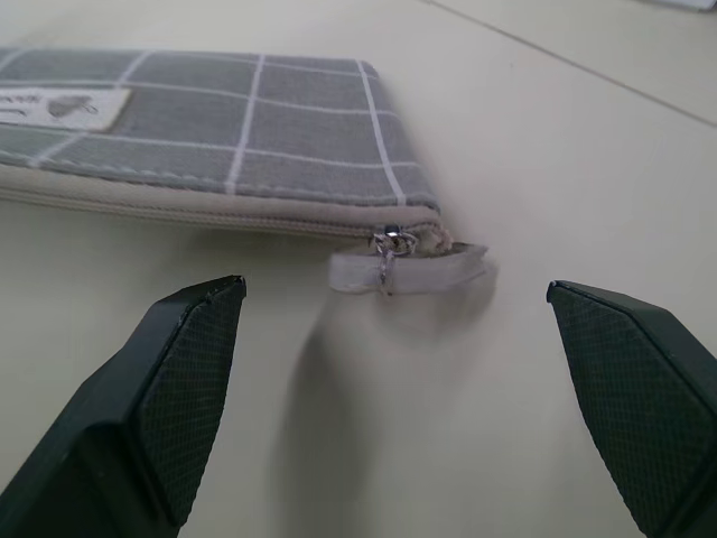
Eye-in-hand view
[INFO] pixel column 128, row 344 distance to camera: 0.065 meters
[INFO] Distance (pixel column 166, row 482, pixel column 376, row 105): 0.131 meters
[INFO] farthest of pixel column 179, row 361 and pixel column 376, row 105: pixel column 376, row 105
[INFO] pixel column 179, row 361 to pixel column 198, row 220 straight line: 0.044 meters
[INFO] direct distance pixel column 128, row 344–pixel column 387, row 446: 0.065 meters
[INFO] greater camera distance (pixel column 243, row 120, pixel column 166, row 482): pixel column 243, row 120
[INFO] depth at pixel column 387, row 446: 0.105 meters
